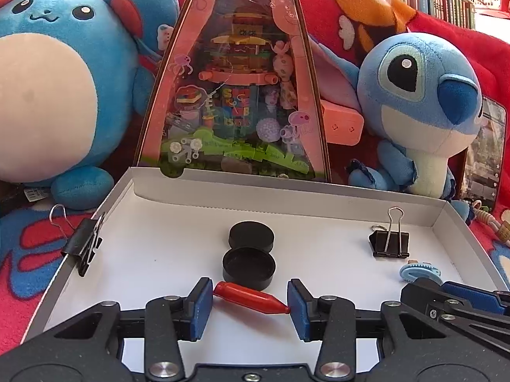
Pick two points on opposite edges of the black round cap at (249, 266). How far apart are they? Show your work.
Real span ≈ 3.3 cm
Edge pixels: (223, 259), (273, 274)
Span in the image = √((273 − 223)² + (274 − 259)²) = 52 px
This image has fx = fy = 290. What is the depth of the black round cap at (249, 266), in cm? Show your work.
Distance from the camera = focal length × real span ÷ span in the image = 290 × 3.3 ÷ 52 = 18.4 cm
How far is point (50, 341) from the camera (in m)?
0.060
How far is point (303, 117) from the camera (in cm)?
21.5
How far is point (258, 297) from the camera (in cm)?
15.8
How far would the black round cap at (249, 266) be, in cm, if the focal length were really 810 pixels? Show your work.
Distance from the camera = focal length × real span ÷ span in the image = 810 × 3.3 ÷ 52 = 51.4 cm
